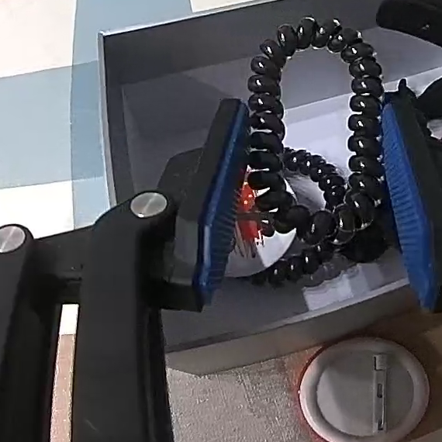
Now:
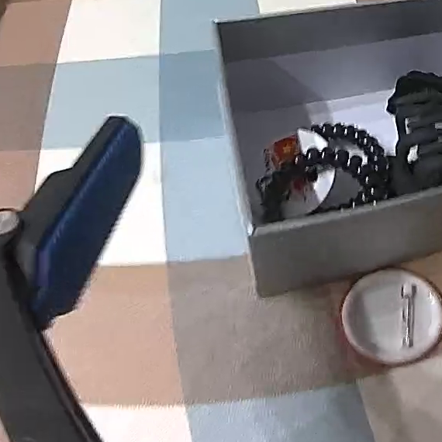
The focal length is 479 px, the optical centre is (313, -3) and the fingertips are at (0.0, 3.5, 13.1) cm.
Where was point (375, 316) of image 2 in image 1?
[343, 393]
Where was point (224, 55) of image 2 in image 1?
[113, 74]
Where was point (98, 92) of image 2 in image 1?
[7, 117]
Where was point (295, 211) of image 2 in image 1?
[239, 271]
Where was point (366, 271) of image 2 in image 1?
[328, 341]
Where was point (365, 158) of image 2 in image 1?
[321, 194]
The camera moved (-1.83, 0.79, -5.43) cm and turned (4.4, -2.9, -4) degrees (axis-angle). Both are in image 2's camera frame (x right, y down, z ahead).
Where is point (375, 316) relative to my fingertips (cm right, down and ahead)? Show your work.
In image 1: (343, 393)
Lens distortion: too large to triangulate
Depth ~ 15.3 cm
Right of the camera ~ 2.4 cm
Down from the camera ~ 12.2 cm
Offset = (right, down, depth) - fingertips = (2.4, 12.2, 15.3) - (0.0, 3.5, 13.1) = (2.4, 8.7, 2.2) cm
Is that point where the fingertips would close? no
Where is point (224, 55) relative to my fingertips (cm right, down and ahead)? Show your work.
In image 1: (113, 74)
Lens distortion: too large to triangulate
Depth ~ 20.3 cm
Right of the camera = (x - centre x) * depth / focal length = (224 - 313) * 20.3 / 479 = -3.8 cm
Down from the camera = (y - centre y) * depth / focal length = (55 - (-3)) * 20.3 / 479 = 2.5 cm
Offset = (right, down, depth) - fingertips = (-3.8, 2.5, 20.3) - (0.0, 3.5, 13.1) = (-3.8, -1.0, 7.2) cm
Is that point where the fingertips would close? no
